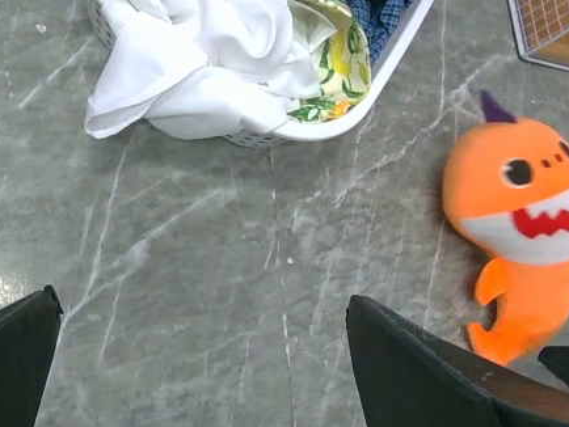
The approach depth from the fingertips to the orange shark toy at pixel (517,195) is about 0.209 meters.
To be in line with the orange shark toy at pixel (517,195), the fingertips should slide 0.238 meters right.
